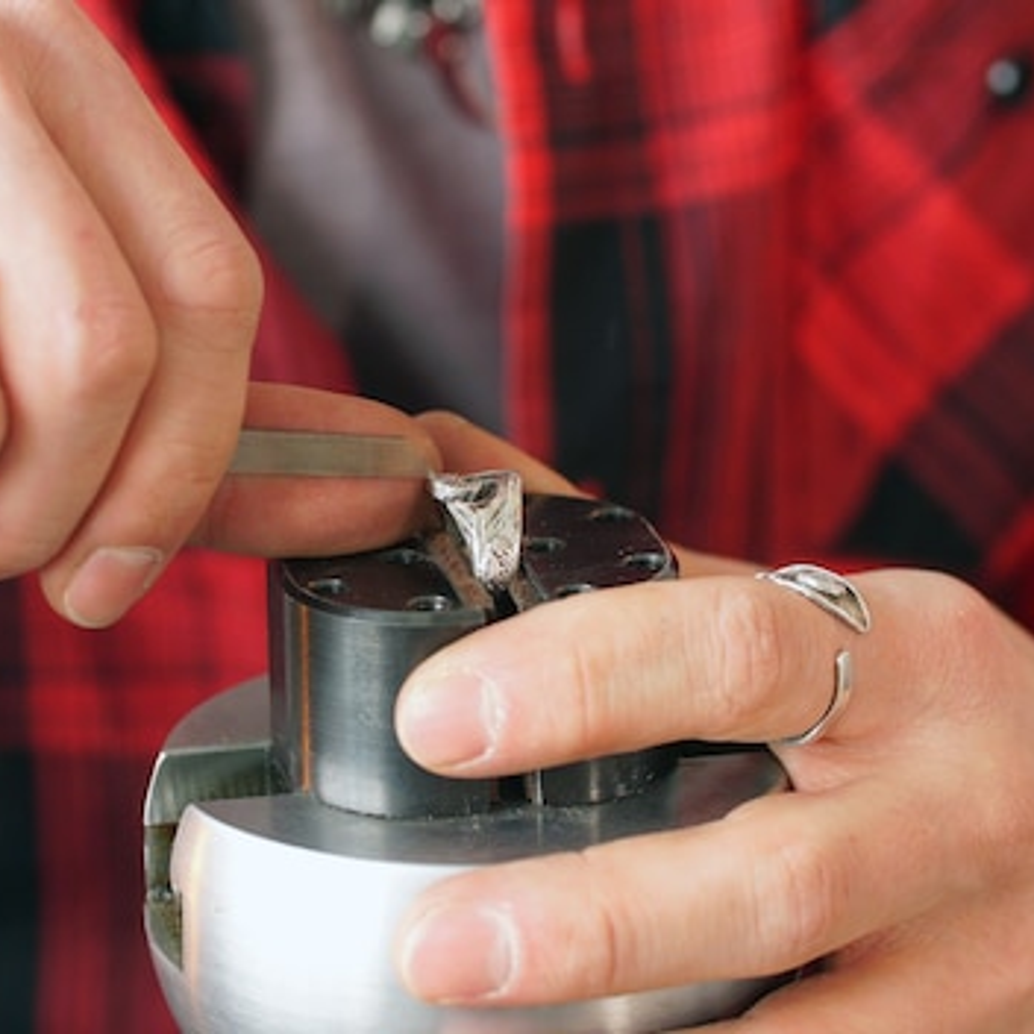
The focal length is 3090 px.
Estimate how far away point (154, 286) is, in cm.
37.0
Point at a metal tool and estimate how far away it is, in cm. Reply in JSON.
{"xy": [327, 456], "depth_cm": 38.5}
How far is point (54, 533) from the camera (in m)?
0.369
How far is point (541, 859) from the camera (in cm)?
36.1
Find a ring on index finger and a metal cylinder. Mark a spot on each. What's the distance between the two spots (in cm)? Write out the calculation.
Ring on index finger: pixel (844, 612), depth ≈ 40.7 cm
Metal cylinder: pixel (362, 680), depth ≈ 35.9 cm
Gap across the image ≈ 6.3 cm
Depth gap = 40.7 - 35.9 = 4.8 cm
Straight-line distance = √(gap across the image² + depth gap²) = √(6.3² + 4.8²) = 7.9 cm
